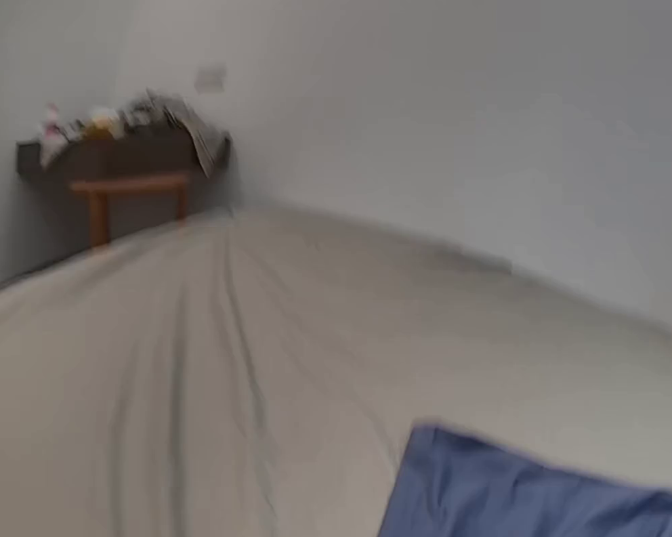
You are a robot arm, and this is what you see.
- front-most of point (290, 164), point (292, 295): point (292, 295)
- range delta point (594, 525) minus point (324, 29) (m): -1.1
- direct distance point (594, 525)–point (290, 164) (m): 1.5
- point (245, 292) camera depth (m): 0.8
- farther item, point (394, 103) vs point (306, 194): point (306, 194)
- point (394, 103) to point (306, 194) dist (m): 0.5
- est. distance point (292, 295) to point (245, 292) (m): 0.1
